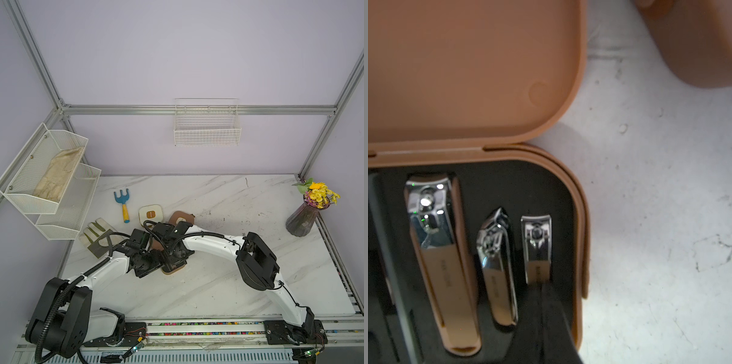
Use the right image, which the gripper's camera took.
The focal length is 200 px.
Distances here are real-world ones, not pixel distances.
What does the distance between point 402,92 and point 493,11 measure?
0.137ft

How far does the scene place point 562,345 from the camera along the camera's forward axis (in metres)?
0.062

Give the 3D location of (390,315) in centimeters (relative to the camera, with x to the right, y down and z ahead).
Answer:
(-6.9, 5.4, 8.5)

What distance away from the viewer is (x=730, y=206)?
0.109 m

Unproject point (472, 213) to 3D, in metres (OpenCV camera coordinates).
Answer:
(-0.031, 0.012, 0.080)

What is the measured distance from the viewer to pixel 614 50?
8.2 centimetres

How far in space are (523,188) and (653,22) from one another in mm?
72

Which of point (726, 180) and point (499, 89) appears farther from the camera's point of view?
point (726, 180)

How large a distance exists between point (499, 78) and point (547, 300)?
0.262 ft

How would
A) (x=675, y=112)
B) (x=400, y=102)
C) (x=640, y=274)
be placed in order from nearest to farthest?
(x=400, y=102), (x=675, y=112), (x=640, y=274)

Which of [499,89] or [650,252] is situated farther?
[650,252]

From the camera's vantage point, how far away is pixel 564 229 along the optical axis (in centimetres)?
8.6

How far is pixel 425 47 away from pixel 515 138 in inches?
1.68

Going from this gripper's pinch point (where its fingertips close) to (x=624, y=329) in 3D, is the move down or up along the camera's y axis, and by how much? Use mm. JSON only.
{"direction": "down", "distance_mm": 32}

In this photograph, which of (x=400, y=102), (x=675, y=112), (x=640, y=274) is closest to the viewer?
(x=400, y=102)

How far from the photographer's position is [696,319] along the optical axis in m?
0.128

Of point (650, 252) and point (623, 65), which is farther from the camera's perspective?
point (650, 252)

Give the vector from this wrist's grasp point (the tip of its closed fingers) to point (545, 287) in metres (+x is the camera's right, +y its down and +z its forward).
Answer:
(0.002, -0.007, -0.007)

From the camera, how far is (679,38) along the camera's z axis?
0.068m

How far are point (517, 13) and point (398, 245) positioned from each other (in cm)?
9.3

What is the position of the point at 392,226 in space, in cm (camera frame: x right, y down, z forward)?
(-6.2, 1.6, 7.7)

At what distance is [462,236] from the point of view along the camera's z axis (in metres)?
0.078

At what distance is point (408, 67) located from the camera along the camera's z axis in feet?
0.225

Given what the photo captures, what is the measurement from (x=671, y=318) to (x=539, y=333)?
9.9 cm

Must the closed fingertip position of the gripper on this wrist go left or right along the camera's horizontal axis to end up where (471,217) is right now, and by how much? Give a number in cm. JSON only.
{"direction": "left", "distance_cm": 2.7}

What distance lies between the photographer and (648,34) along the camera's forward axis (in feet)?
0.270

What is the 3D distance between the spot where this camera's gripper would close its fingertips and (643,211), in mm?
62
